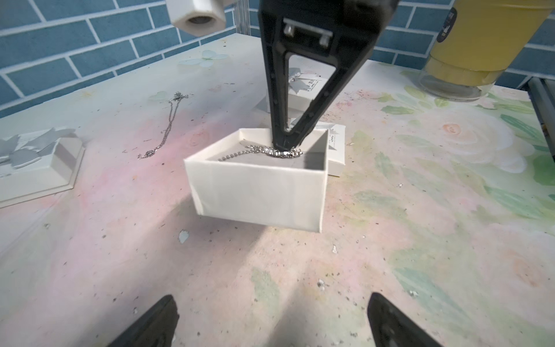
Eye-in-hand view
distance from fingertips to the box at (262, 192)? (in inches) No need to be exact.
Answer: The gap from the gripper tips to the box at (262, 192) is around 2in.
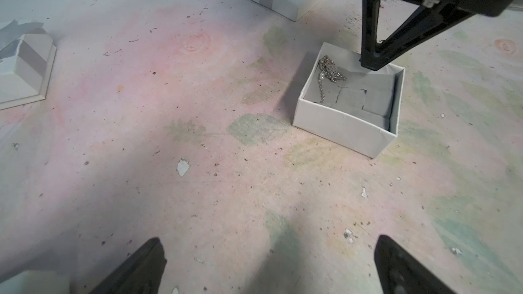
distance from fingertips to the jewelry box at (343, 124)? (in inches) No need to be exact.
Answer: The gap from the gripper tips to the jewelry box at (343, 124) is around 4in.
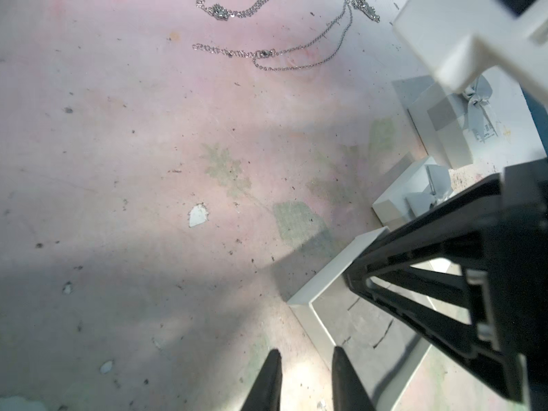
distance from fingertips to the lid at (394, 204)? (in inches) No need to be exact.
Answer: The gap from the gripper tips to the lid at (394, 204) is around 4in.
